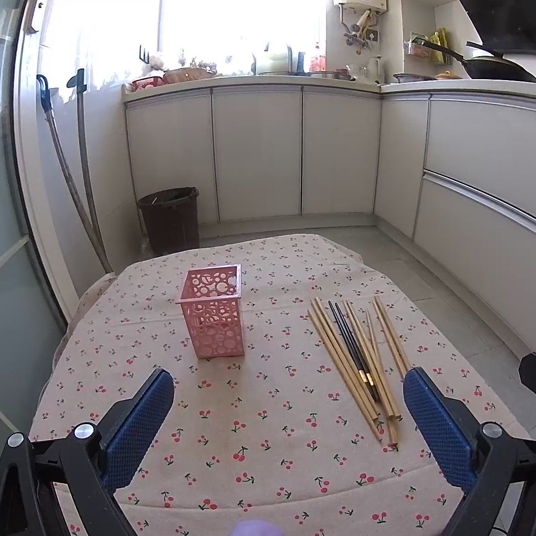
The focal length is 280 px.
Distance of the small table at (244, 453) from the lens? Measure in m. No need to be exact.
about 0.26 meters
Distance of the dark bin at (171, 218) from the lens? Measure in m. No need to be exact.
about 0.99 meters
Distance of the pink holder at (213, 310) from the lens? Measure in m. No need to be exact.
about 0.32 meters
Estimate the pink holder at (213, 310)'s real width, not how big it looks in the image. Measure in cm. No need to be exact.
about 7 centimeters
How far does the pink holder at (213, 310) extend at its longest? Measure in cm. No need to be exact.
about 12 centimeters
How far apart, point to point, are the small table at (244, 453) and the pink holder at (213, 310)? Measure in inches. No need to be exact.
about 7 inches
